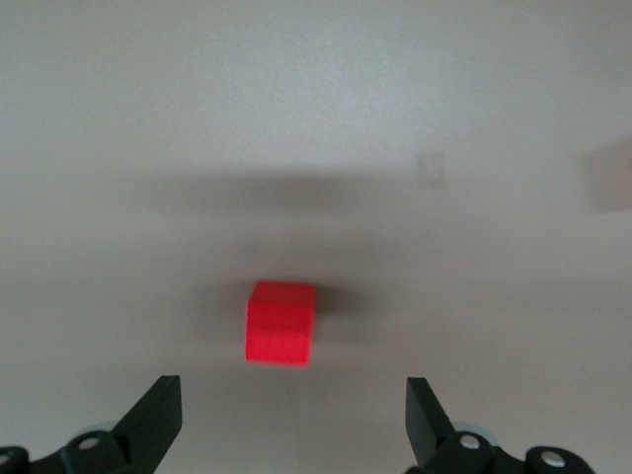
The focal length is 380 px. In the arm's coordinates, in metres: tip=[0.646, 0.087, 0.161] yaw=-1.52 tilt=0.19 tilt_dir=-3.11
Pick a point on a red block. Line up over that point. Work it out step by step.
Red block: at (279, 308)
Spot straight below the gripper: (306, 261)
Error right in the image ~ -0.018 m
Error up in the image ~ -0.019 m
Image right, in the arm's axes = (cos(yaw), sin(yaw)) = (cos(-1.52), sin(-1.52)) = (0.051, -0.999)
Image up, in the arm's axes = (-sin(yaw), cos(yaw)) = (0.999, 0.051)
Move = error right * image right + error up * image up = -0.018 * (0.051, -0.999) + (-0.019) * (0.999, 0.051) = (-0.020, 0.017) m
Goal = tip + move = (0.646, 0.087) + (-0.020, 0.017) = (0.626, 0.104) m
Length of the move = sqrt((-0.020)**2 + 0.017**2) = 0.026 m
Lined up already (within 0.02 m)? 0.026 >= 0.02, so no
